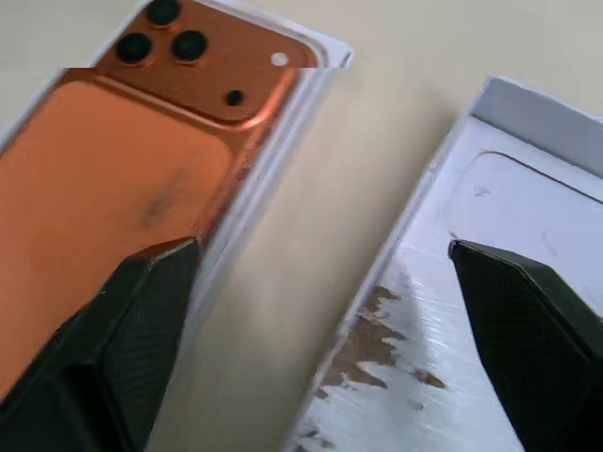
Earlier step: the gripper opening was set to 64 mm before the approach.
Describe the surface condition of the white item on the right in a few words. Torn, with brown patches showing
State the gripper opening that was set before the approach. The gripper opening was set to 64 mm.
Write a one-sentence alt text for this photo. Two dark gripper fingers reach over a pale surface holding an orange phone-box-like item and a scuffed white tray-like item.
Going by depth from the camera, is the surface at (386, 383) the nearer one relative to the surface at (354, 163)? Return a boolean. True
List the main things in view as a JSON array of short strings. ["orange panel with a phone camera design", "white tray-like item with torn patches", "two dark gripper fingers", "pale tabletop"]
